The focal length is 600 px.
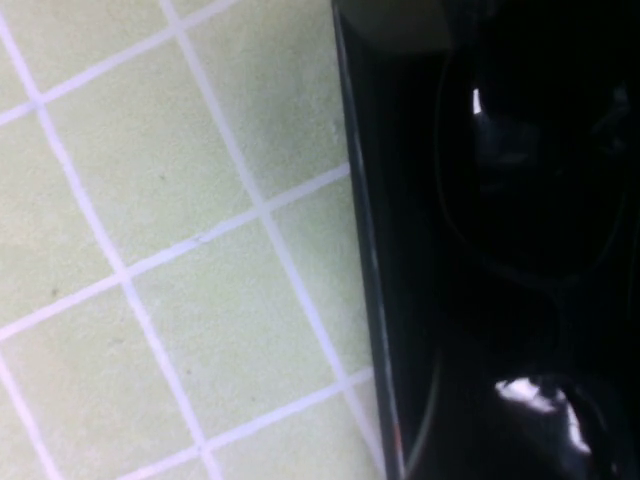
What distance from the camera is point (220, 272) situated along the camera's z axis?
0.520 feet

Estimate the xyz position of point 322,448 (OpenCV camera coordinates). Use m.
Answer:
(0.001, 0.051, 0.158)

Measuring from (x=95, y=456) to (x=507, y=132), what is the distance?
5.27 inches

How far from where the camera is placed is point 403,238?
140 millimetres

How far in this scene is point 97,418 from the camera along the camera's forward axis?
0.164 meters

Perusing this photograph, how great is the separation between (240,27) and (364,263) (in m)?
0.068

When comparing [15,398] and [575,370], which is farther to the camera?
[15,398]

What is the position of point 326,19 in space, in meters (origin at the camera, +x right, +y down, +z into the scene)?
(0.002, -0.059, 0.153)

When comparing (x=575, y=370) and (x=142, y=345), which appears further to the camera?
(x=142, y=345)

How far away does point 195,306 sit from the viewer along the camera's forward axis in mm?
160

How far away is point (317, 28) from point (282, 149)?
0.031 metres

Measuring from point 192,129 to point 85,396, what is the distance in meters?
0.077

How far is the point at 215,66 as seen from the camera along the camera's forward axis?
156 mm

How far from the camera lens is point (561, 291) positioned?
0.137 m

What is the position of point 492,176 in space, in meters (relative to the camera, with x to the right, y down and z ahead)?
(0.039, -0.017, 0.138)

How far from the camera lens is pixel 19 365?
165mm

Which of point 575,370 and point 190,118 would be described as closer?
point 575,370

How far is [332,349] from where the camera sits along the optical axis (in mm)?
157

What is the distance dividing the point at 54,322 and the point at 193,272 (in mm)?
40

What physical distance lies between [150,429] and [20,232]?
6.3 centimetres

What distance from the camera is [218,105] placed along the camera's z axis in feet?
0.513
